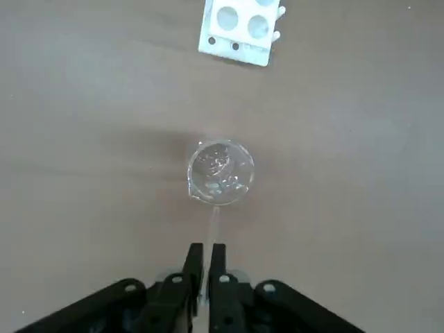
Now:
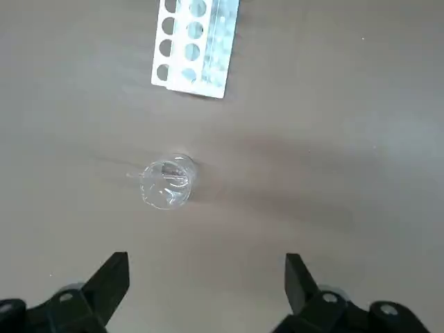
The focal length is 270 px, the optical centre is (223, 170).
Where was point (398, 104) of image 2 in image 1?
[433, 81]
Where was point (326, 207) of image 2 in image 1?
[362, 191]
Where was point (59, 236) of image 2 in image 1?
[36, 253]
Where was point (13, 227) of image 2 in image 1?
out of view
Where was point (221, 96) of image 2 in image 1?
[265, 64]
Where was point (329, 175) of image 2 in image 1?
[367, 157]
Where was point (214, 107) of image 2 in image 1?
[253, 77]
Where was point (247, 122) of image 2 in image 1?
[289, 96]
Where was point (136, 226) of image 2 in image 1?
[150, 229]
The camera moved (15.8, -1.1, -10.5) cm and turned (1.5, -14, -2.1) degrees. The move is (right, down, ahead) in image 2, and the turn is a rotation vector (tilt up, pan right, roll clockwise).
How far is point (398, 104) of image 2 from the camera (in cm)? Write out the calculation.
In image 1: (433, 81)
Lens distortion: small
Without the rotation = (433, 81) rotated by (-1.5, 14, 2.1) degrees = (568, 76)
Parallax in x = 568 - 398 = 170 px
Pixels from centre = 568 - 223 = 345 px
Depth = (focal length · move right - pixels from centre · move ahead) / parallax = (270 · 15.8 - 345 · (-10.5)) / 170 = (4266 - (-3622.5)) / 170 = 7888.5 / 170 = 46.4 cm
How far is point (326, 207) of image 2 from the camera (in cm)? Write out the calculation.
In image 1: (362, 191)
Lens distortion: small
Without the rotation = (362, 191) rotated by (-1.5, 14, 2.1) degrees = (459, 210)
Parallax in x = 459 - 326 = 133 px
Pixels from centre = 459 - 223 = 236 px
Depth = (focal length · move right - pixels from centre · move ahead) / parallax = (270 · 15.8 - 236 · (-10.5)) / 133 = (4266 - (-2478)) / 133 = 6744 / 133 = 50.7 cm
